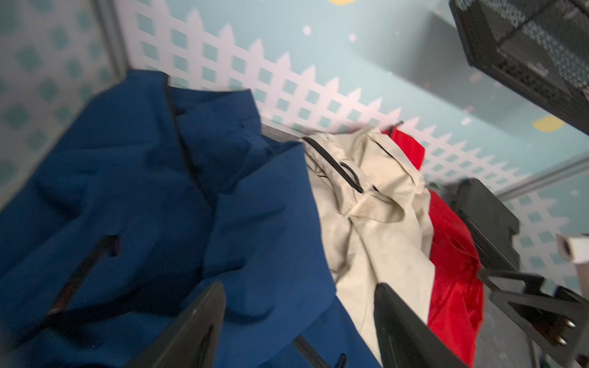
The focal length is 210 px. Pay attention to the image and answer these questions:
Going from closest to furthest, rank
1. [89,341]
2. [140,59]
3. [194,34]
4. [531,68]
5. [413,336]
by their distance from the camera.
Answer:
[413,336]
[89,341]
[531,68]
[194,34]
[140,59]

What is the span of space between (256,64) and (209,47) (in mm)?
96

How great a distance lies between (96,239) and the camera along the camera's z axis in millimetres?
208

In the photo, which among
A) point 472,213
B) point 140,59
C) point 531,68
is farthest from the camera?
point 472,213

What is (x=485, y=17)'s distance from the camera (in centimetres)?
25.6

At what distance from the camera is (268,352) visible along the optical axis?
0.655 feet

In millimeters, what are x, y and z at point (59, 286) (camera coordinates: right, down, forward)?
(-220, 93, 190)

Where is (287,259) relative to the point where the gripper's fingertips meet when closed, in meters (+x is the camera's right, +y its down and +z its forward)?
(-0.010, 0.028, 0.118)

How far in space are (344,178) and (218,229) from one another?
0.24 metres

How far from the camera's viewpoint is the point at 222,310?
3.76 inches

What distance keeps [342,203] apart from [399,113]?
304 millimetres

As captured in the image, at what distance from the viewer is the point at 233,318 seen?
18.9 cm

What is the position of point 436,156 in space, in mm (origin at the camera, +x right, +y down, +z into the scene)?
(430, -64, 633)

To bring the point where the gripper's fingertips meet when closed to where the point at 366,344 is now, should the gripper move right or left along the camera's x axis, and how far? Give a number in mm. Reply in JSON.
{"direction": "right", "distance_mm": 103}

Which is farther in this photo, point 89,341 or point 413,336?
point 89,341

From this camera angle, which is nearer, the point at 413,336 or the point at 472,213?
the point at 413,336

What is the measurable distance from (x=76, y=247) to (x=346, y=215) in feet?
1.16

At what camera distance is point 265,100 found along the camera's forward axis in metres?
0.51

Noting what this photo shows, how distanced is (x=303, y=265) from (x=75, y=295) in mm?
221

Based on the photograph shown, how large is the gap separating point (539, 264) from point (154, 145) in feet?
3.43

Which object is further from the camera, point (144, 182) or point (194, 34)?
point (194, 34)

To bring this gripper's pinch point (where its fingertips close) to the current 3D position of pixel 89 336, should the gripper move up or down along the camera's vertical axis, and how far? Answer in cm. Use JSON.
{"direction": "down", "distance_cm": 8.3}

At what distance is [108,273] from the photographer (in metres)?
0.21

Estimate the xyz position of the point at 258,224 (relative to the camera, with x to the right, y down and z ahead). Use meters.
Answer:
(-0.041, 0.046, 0.221)

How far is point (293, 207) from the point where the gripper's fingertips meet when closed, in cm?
15.1

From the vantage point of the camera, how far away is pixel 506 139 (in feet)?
1.86

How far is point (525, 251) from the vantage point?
659 mm
